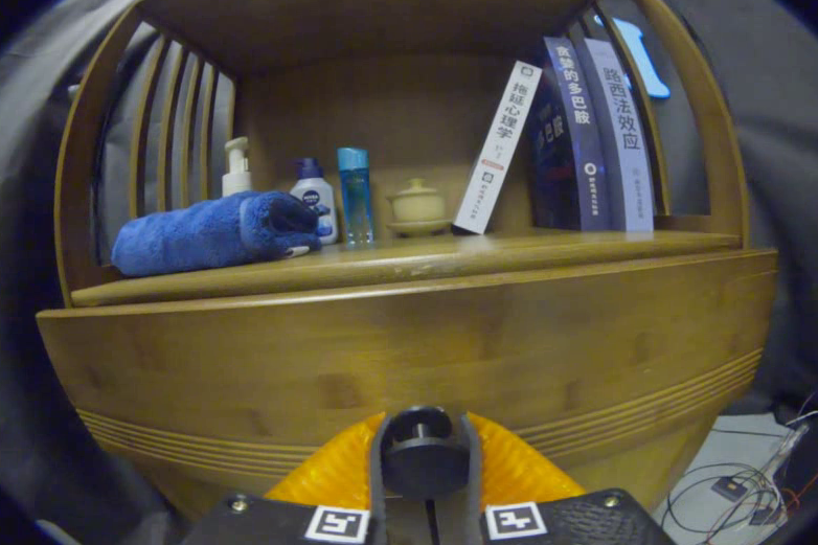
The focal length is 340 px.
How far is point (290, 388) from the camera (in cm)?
15.0
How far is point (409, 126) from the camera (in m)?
0.48
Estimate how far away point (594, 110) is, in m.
0.28
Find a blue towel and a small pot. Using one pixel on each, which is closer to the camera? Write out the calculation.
Blue towel: pixel (240, 229), depth: about 21.5 cm
Small pot: pixel (416, 203), depth: about 40.5 cm
Compare the depths: 21.5 < 40.5
Answer: blue towel
